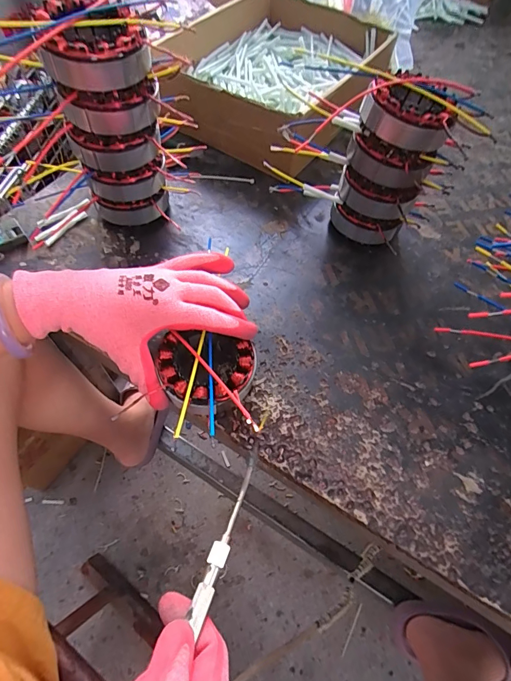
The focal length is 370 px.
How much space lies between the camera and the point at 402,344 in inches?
15.34

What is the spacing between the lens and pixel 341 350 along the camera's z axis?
0.382m

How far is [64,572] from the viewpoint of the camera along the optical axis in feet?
2.416

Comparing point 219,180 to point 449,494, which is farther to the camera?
point 219,180

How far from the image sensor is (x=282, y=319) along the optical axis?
39.7cm

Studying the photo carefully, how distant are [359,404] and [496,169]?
462 millimetres

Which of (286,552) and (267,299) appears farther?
(286,552)

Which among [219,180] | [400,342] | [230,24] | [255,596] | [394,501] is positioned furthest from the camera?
[255,596]

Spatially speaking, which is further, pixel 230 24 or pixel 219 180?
pixel 230 24

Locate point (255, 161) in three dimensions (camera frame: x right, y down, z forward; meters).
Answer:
(0.000, -0.248, 0.517)

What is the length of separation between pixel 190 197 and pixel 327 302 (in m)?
0.223

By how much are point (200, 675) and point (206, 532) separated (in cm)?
62.7

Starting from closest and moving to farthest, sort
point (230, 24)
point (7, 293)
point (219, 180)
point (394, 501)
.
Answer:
point (7, 293)
point (394, 501)
point (219, 180)
point (230, 24)

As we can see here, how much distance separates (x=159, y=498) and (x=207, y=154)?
2.266 ft

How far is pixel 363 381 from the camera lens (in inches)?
14.39

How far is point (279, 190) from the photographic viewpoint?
1.530 ft

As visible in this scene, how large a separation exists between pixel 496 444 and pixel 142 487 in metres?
0.715

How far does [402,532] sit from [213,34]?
700 millimetres

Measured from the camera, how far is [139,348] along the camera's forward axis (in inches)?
12.14

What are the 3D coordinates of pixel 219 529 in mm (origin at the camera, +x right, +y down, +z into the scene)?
(-75, 398, 788)

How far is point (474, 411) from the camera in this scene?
14.05 inches

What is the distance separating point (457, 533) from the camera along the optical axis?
11.80 inches

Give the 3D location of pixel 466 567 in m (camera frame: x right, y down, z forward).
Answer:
(0.162, 0.175, 0.288)
